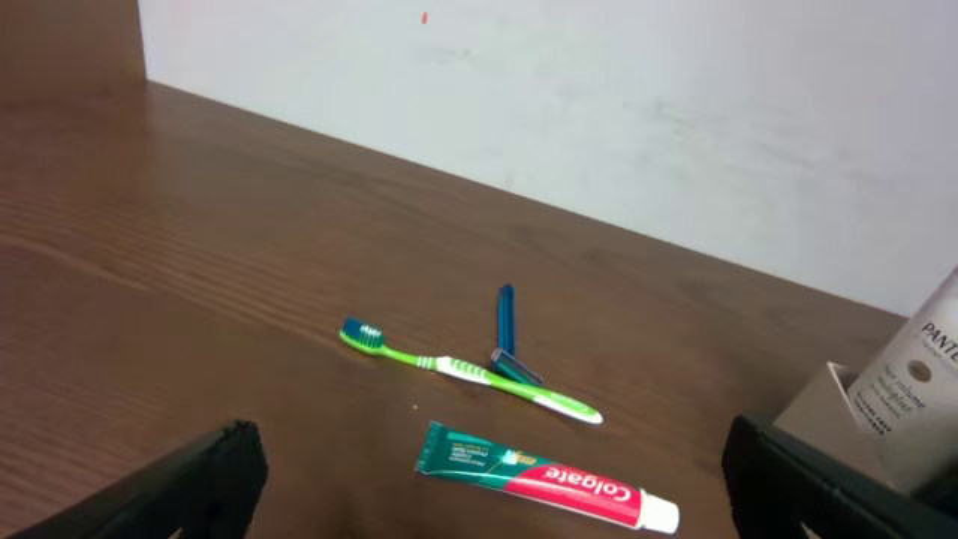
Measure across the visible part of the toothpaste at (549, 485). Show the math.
Actual span ≈ 2.1 cm
Opposite edges: (544, 501), (557, 463)
Span in pixels = √((557 - 544)² + (501 - 463)²) = 40 px
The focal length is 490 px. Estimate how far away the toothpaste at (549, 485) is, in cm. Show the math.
Depth = focal length × actual span / span in pixels = 490 × 2.1 / 40 = 25.7 cm
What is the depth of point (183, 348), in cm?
29.6
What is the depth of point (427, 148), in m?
0.610
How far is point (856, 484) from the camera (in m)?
0.065
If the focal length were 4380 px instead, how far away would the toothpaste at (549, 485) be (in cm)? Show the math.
Depth = focal length × actual span / span in pixels = 4380 × 2.1 / 40 = 229.9 cm
